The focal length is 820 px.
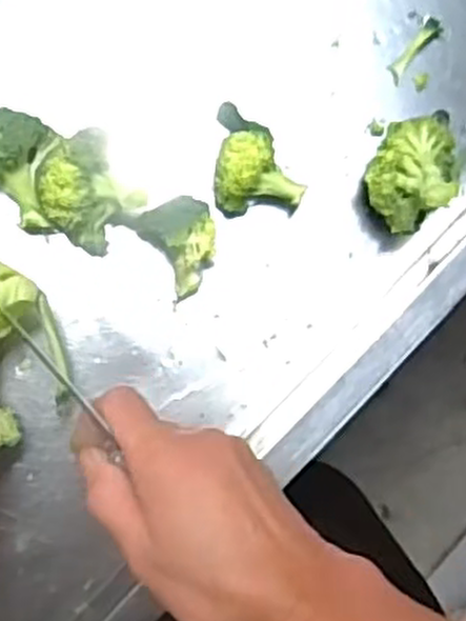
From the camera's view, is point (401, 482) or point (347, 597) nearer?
point (347, 597)

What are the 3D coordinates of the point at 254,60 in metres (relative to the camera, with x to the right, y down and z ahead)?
(0.013, -0.150, 0.487)

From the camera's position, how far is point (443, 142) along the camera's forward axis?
0.464 m

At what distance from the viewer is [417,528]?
127.7 cm

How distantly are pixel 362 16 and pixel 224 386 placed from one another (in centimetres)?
23.6

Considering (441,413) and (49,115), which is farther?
(441,413)

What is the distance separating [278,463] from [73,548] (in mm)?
127

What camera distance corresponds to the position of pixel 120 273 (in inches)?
18.64

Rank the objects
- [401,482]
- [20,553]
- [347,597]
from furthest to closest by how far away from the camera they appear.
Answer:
[401,482] > [20,553] > [347,597]

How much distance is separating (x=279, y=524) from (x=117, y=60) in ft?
0.925

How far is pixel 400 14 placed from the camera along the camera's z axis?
19.39 inches

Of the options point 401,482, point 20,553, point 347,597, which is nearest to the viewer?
point 347,597

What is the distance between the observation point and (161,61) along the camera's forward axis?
47.6 centimetres

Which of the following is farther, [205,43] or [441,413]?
[441,413]

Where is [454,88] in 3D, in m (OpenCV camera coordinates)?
(0.135, -0.135, 0.500)

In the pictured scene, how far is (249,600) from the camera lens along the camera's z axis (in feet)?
1.075

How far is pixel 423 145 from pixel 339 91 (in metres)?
0.068

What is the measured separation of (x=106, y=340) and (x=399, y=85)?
0.757 ft

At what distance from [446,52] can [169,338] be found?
24.2cm

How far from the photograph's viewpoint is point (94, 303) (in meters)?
0.469

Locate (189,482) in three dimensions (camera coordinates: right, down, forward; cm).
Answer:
(-1.8, 6.9, 33.7)

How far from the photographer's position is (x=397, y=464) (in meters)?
1.293

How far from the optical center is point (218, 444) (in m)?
0.357
